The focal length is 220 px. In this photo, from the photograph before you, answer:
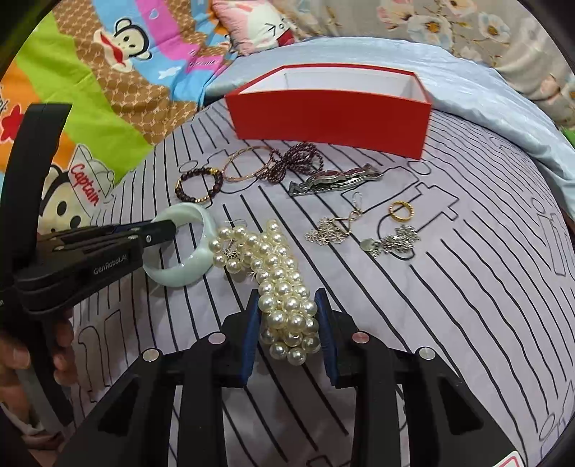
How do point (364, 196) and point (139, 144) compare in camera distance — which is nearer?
point (364, 196)

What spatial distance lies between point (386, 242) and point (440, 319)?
67 mm

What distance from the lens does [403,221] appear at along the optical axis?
156mm

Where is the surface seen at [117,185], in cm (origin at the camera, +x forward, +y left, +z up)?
(26.9, 27.2, 8.9)

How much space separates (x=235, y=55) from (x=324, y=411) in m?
0.992

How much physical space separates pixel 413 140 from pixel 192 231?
23.1 cm

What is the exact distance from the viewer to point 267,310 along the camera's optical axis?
105mm

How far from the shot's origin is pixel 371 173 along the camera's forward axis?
184 mm

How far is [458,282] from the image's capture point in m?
0.119

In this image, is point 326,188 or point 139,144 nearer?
point 326,188

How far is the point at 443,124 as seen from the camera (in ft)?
0.768

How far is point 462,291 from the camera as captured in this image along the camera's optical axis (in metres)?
0.115

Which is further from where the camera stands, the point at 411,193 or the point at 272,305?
the point at 411,193

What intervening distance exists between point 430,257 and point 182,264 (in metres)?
0.177

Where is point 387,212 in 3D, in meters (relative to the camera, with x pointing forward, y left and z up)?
(0.164, -0.079, 0.023)

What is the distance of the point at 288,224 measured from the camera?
17.3 cm

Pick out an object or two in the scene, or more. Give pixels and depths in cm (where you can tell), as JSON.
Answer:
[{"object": "pearl strand", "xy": [276, 280]}, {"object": "red box", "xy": [331, 115], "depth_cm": 19.7}]

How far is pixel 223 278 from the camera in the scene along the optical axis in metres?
0.155
